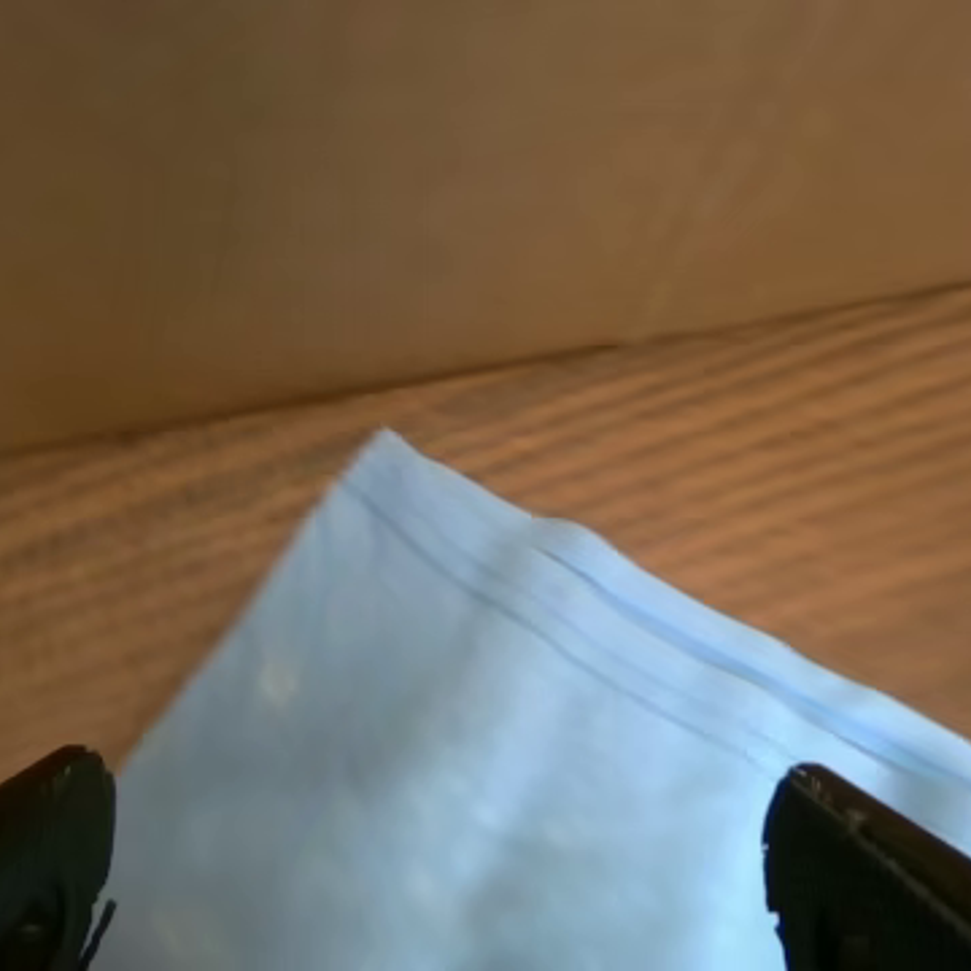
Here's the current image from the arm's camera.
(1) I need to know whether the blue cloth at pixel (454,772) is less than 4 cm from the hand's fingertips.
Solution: No.
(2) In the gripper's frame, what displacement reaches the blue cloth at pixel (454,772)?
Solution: Right by 0.2 cm, down by 6.2 cm, forward by 6.8 cm.
